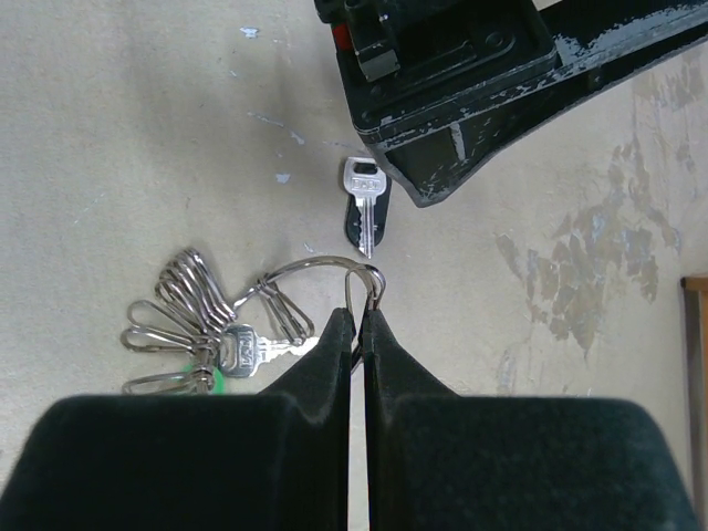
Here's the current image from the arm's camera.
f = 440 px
- the spot at 94,386 camera depth (metres): 0.180
- depth of the spot at 115,362 (metres): 0.184
- farther from lens, the spot at 464,52 or the spot at 168,191: spot at 168,191
